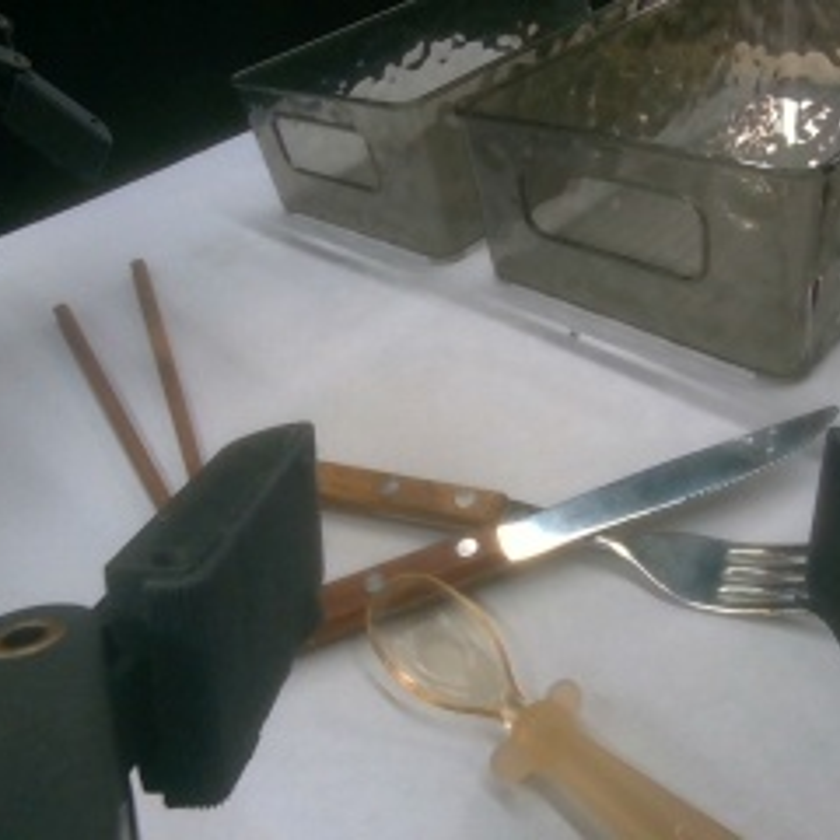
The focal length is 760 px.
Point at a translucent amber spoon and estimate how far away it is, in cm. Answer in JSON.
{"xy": [432, 635], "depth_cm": 20.8}
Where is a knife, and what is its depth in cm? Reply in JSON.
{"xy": [495, 551], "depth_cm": 21.3}
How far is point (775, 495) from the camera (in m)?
0.224
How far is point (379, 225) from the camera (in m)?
0.384
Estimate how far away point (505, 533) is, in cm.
21.6
